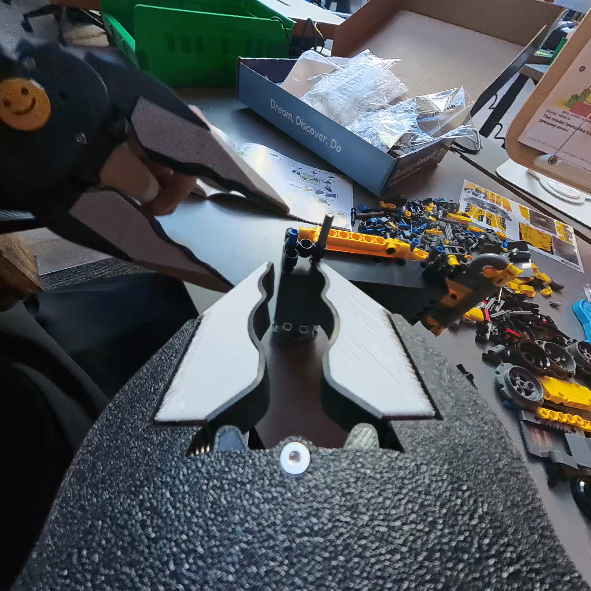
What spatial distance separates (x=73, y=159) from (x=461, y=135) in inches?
17.85

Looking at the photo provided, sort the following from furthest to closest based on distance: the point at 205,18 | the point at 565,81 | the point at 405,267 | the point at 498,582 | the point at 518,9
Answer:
1. the point at 518,9
2. the point at 205,18
3. the point at 565,81
4. the point at 405,267
5. the point at 498,582

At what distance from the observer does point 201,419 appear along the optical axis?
0.207 feet

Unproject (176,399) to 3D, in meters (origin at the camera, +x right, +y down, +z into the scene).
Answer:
(-0.030, 0.027, 0.067)

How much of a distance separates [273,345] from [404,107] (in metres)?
0.432

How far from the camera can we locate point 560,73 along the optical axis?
14.38 inches

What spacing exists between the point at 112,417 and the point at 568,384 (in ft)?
1.150

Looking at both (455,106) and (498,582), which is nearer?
(498,582)

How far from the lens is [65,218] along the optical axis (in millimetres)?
144

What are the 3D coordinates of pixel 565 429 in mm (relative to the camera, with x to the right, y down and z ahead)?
(225, 111, 215)

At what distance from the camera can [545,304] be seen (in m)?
0.311

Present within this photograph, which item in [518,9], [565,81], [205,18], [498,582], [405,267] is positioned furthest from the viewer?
[518,9]

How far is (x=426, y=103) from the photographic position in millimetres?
422

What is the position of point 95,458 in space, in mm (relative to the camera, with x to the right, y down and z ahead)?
(-42, 35, 56)

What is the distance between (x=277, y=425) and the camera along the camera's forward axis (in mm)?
187

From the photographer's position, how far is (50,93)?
132 mm

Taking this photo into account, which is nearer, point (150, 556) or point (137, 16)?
point (150, 556)

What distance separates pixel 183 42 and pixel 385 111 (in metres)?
0.351

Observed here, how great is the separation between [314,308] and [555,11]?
0.692 meters

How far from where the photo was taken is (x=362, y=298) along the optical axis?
4.17 inches

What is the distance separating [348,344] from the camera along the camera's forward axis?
0.275ft

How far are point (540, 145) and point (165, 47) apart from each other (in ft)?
1.996

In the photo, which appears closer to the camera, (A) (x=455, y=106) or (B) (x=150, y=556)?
(B) (x=150, y=556)
